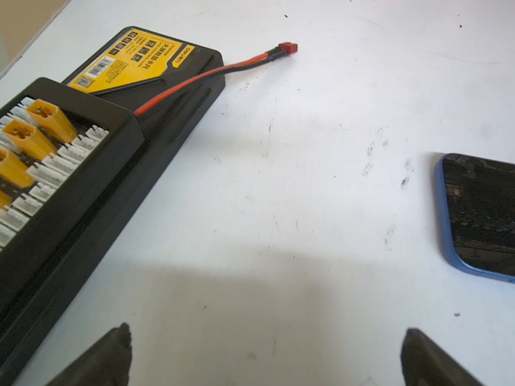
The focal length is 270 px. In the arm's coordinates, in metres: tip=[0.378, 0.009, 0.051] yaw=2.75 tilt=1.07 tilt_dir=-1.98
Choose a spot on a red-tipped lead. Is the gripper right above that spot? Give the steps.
Red-tipped lead: at (235, 69)
Where the gripper would land: (263, 354)
Offset right in the image ≈ -0.021 m
Offset up in the image ≈ 0.163 m
Image right, in the arm's axes = (cos(yaw), sin(yaw)) = (cos(2.75), sin(2.75)) = (-0.924, 0.382)
Image up, in the arm's axes = (-sin(yaw), cos(yaw)) = (-0.382, -0.924)
Move = offset right * image right + offset up * image up = -0.021 * (-0.924, 0.382) + 0.163 * (-0.382, -0.924) = (-0.043, -0.159) m
New position = tip + move = (0.378, 0.009) + (-0.043, -0.159) = (0.335, -0.150) m
Distance to move = sqrt((-0.043)^2 + (-0.159)^2) = 0.165 m
Lined up (within 0.02 m)? 0.165 >= 0.02, so no
